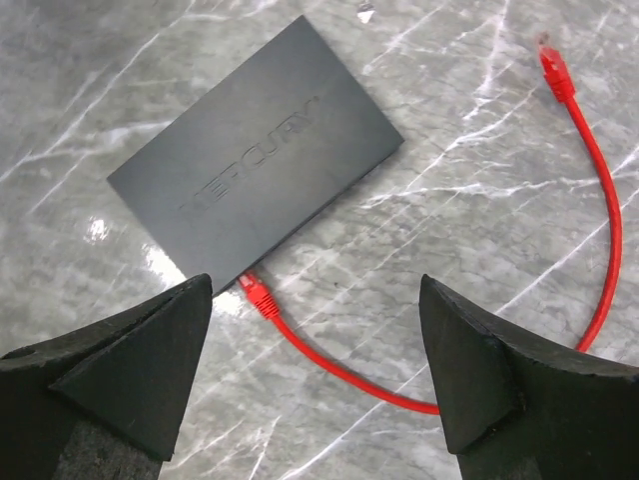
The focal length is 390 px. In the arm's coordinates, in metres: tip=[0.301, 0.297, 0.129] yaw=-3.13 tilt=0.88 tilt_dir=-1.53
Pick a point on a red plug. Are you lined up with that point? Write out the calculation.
Red plug: pixel (555, 70)
Going straight down, the gripper lands at: (326, 266)
Offset right in the image ≈ 0.137 m
Offset up in the image ≈ 0.120 m
Image right, in the arm's axes = (cos(yaw), sin(yaw)) = (cos(-3.13), sin(-3.13)) = (-1.000, -0.012)
Image up, in the arm's axes = (-sin(yaw), cos(yaw)) = (0.012, -1.000)
Move = offset right × image right + offset up × image up = 0.137 × (-1.000, -0.012) + 0.120 × (0.012, -1.000) = (-0.136, -0.122) m
Target = tip + move = (0.301, 0.297) + (-0.136, -0.122) = (0.165, 0.175) m
Length of the move = √((-0.136)² + (-0.122)²) = 0.183 m
Lined up (within 0.02 m)? 0.183 ≥ 0.02, so no
